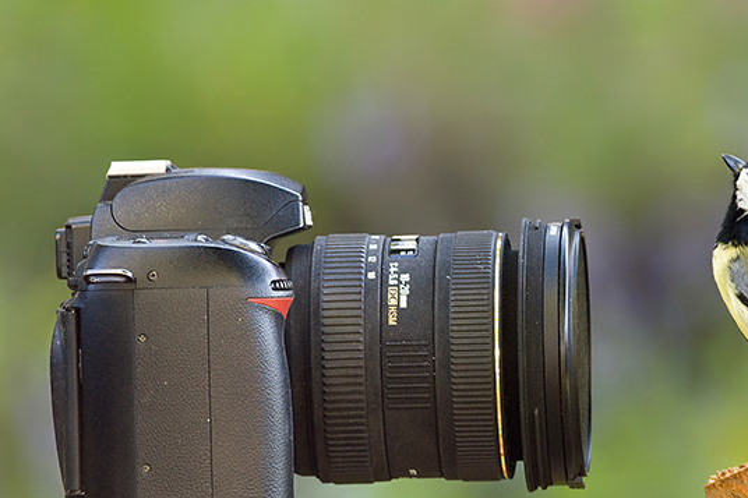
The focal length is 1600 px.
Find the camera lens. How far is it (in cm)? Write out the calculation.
Position in the image: (443, 356)
Edge pixels: (289, 361), (588, 350)
Size in pixels = √((588 - 289)² + (361 - 350)²) = 299 px
Real size ≈ 9.5 cm
Depth = focal length · real size / size in pixels = 1600 · 9.5 / 299 = 50.8 cm
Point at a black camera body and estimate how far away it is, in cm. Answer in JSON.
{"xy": [177, 357], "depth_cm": 45.3}
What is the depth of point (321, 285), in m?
0.511
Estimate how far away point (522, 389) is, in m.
0.511
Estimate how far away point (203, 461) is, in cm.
45.5
